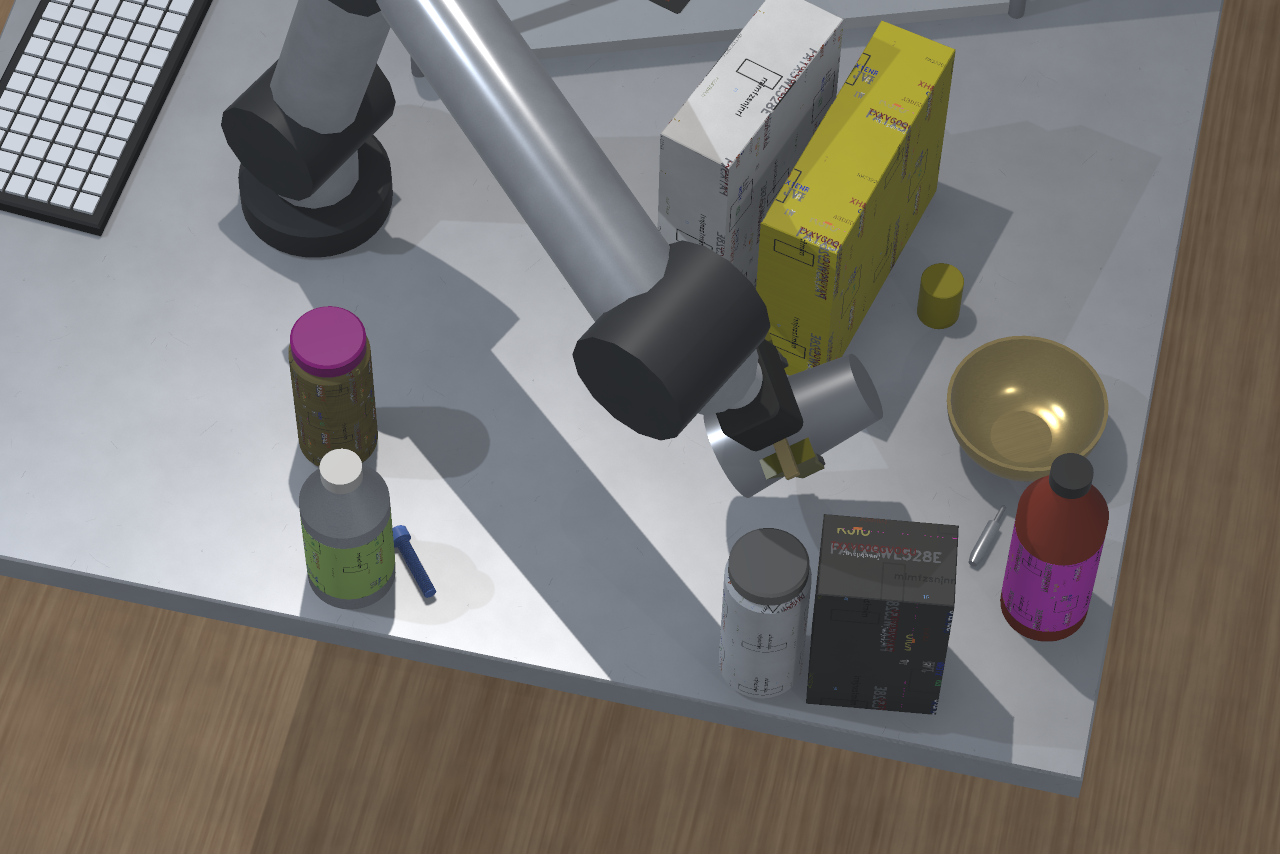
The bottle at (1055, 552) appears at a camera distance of 8.5 feet.
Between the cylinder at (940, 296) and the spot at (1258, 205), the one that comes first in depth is the cylinder at (940, 296).
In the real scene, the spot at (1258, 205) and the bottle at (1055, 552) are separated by 5.0 feet, point to point.
